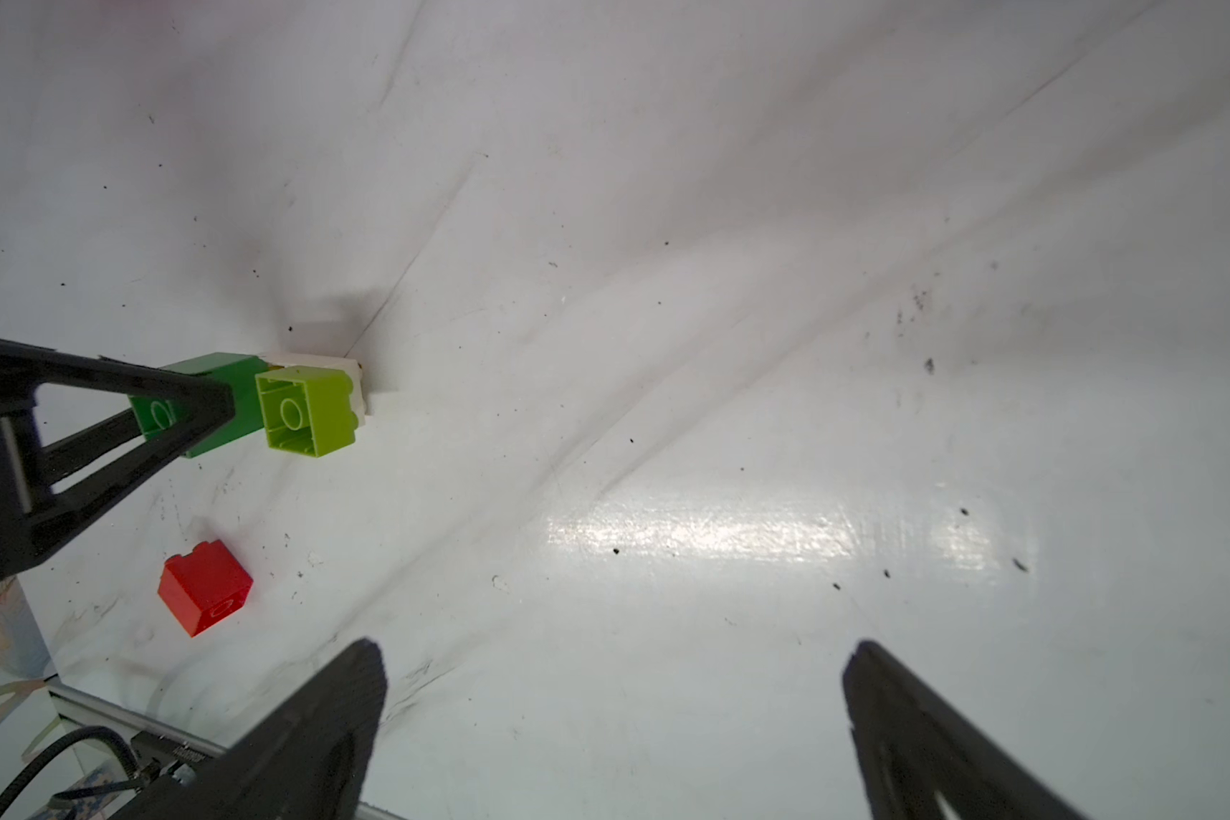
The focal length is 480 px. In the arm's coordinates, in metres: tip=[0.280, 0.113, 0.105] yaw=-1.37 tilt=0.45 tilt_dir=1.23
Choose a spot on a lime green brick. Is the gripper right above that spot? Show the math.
Lime green brick: pixel (304, 394)
Going straight down, the gripper lands at: (712, 484)
Error right in the picture: about -0.168 m
Error up in the picture: about 0.024 m
Picture right, in the arm's axes = (cos(yaw), sin(yaw)) = (cos(-1.37), sin(-1.37)) = (0.199, -0.980)
Picture up, in the arm's axes = (-sin(yaw), cos(yaw)) = (0.980, 0.199)
Move = error right * picture right + error up * picture up = -0.168 * (0.199, -0.980) + 0.024 * (0.980, 0.199) = (-0.010, 0.169) m
Target = tip + move = (0.280, 0.113) + (-0.010, 0.169) = (0.270, 0.282) m
Distance to move = sqrt((-0.010)^2 + 0.169^2) = 0.169 m
Lined up (within 0.02 m)? 0.169 >= 0.02, so no
